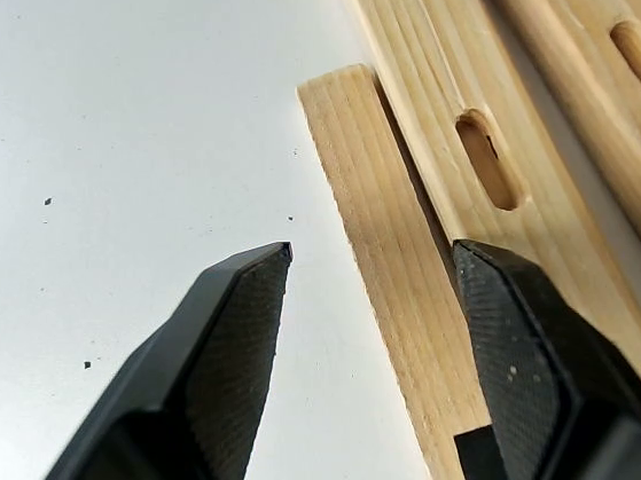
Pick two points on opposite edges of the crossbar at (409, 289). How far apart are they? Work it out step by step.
Physical size ≈ 12.1 cm
Edge pixels: (334, 72), (459, 433)
Size in pixels = sqrt((459 - 334)^2 + (433 - 72)^2) = 382 px
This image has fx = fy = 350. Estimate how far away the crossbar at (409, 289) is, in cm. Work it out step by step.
Distance = focal length * physical size / size in pixels = 350 * 12.1 / 382 = 11.1 cm
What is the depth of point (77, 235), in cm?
12.5
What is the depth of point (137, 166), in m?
0.129
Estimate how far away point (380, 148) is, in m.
0.117
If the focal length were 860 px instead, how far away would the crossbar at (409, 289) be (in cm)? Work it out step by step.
Distance = focal length * physical size / size in pixels = 860 * 12.1 / 382 = 27.2 cm
